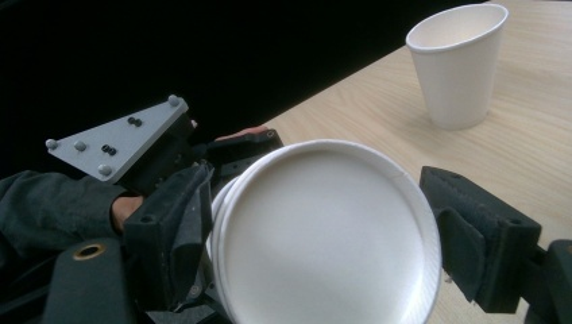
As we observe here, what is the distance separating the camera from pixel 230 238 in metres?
0.083

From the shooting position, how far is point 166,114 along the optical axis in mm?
163

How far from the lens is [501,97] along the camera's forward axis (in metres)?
0.347

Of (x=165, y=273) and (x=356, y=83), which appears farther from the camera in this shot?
(x=356, y=83)

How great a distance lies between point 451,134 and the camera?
0.334 metres

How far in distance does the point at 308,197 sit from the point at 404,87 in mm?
416

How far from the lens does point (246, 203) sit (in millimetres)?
86

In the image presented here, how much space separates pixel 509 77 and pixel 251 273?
0.432 m

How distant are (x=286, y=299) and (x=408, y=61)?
0.511 metres

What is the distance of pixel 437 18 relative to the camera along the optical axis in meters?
0.319

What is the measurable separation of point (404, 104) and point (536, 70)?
0.155 m

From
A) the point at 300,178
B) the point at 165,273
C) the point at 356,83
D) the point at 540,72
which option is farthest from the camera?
the point at 356,83

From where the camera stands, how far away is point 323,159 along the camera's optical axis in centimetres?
9.0

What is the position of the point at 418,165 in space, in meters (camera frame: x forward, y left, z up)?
(0.318, -0.145, -0.004)

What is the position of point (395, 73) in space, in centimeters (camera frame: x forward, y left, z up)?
(48.4, -18.3, 14.6)

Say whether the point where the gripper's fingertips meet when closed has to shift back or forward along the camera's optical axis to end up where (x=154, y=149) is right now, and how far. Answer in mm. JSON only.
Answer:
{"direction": "forward", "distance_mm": 55}

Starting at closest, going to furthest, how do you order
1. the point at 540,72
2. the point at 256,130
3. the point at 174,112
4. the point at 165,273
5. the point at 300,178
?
1. the point at 165,273
2. the point at 300,178
3. the point at 174,112
4. the point at 256,130
5. the point at 540,72

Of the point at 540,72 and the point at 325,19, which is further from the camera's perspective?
the point at 325,19

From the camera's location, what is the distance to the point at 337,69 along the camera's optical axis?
60.1cm

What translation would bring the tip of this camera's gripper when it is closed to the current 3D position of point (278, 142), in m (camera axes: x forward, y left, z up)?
(0.101, 0.014, 0.021)

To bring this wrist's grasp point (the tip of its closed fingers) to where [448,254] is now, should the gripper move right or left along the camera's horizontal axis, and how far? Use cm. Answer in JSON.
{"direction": "right", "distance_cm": 3.8}

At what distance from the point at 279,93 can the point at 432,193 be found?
52.7 centimetres

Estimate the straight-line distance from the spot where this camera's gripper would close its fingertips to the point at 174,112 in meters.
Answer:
0.093

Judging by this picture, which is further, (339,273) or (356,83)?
(356,83)

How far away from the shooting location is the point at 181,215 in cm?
7.6

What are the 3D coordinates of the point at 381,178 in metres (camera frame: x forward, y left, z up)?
(0.091, -0.030, -0.005)

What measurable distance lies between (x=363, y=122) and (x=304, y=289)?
0.360 meters
